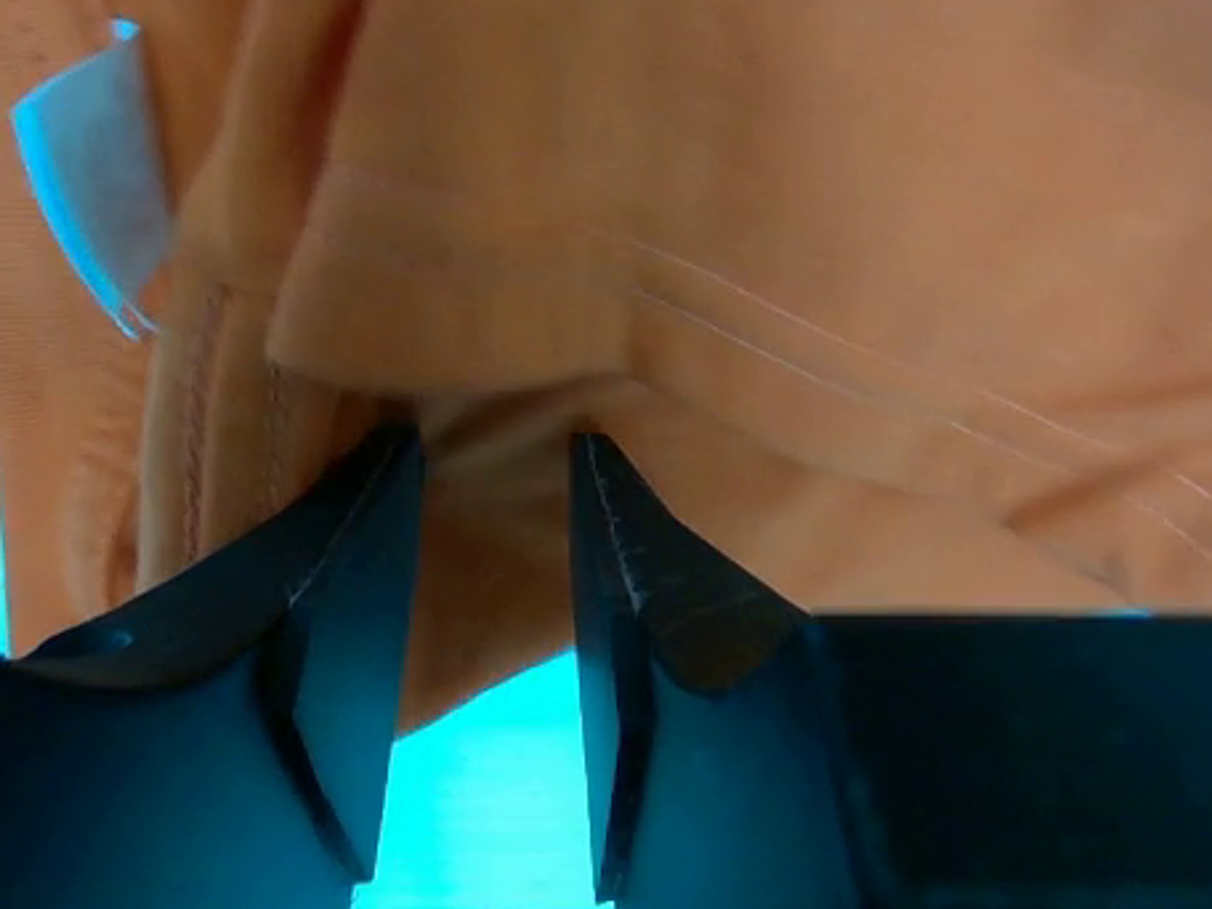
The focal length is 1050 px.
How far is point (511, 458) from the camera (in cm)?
15.0
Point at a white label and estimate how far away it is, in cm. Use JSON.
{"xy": [97, 182], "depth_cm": 12.1}
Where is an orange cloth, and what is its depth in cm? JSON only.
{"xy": [814, 89], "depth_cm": 12.2}
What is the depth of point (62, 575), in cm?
15.6
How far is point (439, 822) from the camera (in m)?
0.209
